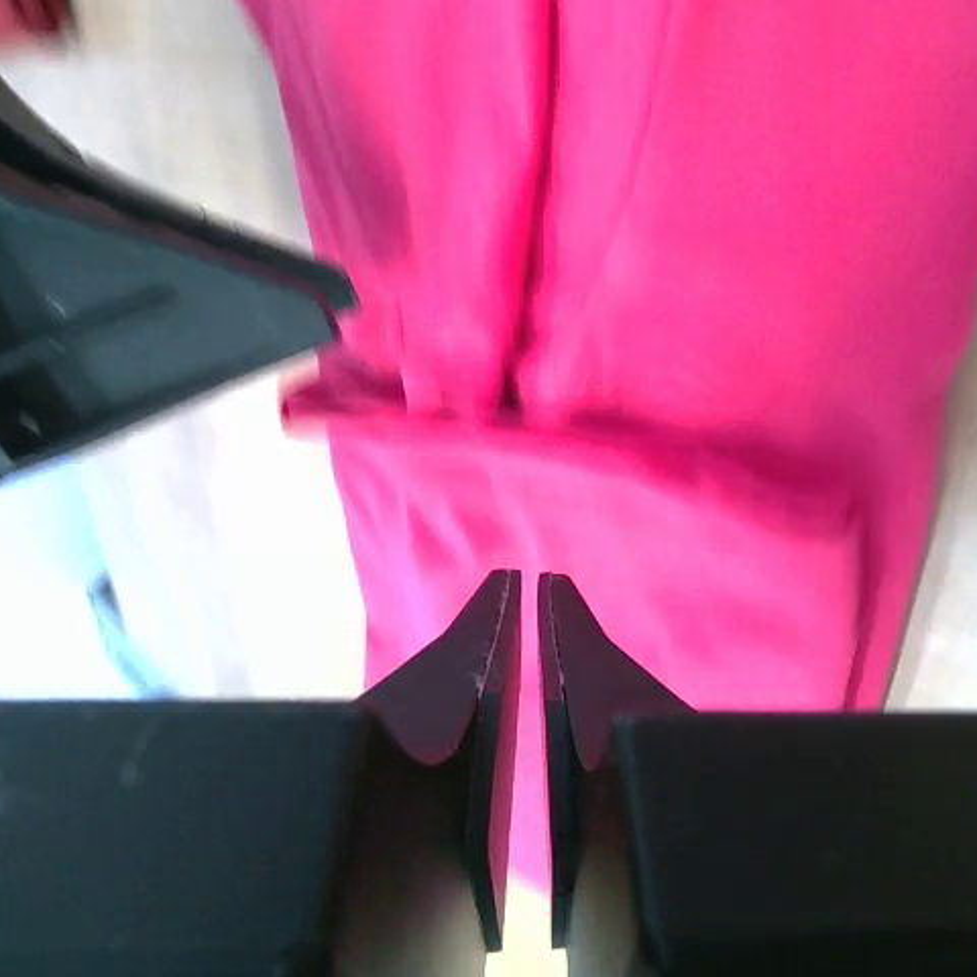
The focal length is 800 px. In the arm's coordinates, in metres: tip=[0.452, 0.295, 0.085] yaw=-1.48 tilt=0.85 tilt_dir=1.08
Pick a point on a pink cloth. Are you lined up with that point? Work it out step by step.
Pink cloth: at (662, 245)
Where the gripper would land if lowered vertically: (673, 502)
Error right in the picture ≈ -0.012 m
Error up in the picture ≈ 0.054 m
Picture right, in the arm's axes = (cos(yaw), sin(yaw)) = (cos(-1.48), sin(-1.48)) = (0.091, -0.996)
Picture up, in the arm's axes = (-sin(yaw), cos(yaw)) = (0.996, 0.091)
Move = error right × picture right + error up × picture up = -0.012 × (0.091, -0.996) + 0.054 × (0.996, 0.091) = (0.053, 0.017) m
New position = tip + move = (0.452, 0.295) + (0.053, 0.017) = (0.505, 0.312) m
Length of the move = √(0.053² + 0.017²) = 0.056 m
Lined up (within 0.02 m)? 0.056 ≥ 0.02, so no
